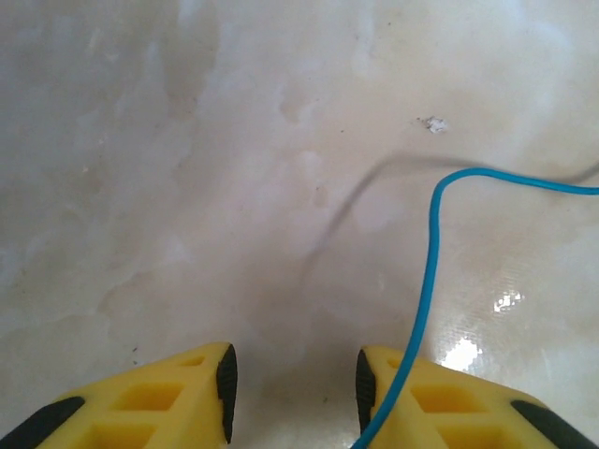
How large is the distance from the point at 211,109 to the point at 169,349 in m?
0.064

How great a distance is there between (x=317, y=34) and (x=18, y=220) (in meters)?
0.094

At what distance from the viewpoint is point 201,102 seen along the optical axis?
95mm

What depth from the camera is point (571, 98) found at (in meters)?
0.088

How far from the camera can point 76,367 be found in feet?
0.328

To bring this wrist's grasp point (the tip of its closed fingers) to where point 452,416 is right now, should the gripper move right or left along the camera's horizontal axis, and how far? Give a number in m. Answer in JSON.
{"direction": "right", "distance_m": 0.025}

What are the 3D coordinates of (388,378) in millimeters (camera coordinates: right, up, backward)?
(19, -30, -73)

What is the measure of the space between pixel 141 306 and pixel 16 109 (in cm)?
6.3

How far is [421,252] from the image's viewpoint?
0.092m

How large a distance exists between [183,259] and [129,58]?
0.055 metres

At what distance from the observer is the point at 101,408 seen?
62 millimetres

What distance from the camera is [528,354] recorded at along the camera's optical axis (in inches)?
3.59

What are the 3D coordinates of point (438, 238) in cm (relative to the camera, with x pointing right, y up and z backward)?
(3.6, -0.3, -9.1)

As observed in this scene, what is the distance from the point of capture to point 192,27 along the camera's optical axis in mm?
94

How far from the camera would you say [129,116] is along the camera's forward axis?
0.096m

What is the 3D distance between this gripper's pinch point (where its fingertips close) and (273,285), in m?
0.020

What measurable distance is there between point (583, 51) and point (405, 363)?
8.5cm

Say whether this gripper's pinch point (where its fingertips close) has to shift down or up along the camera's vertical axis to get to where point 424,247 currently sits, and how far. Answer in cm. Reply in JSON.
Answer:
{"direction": "up", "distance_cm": 2.9}

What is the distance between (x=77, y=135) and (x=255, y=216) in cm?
5.3

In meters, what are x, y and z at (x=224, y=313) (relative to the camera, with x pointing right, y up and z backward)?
(-0.018, -0.023, -0.096)

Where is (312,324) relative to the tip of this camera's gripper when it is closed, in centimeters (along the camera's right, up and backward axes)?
(0.4, 0.9, -0.1)

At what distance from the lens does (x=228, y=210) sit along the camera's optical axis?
0.095 meters
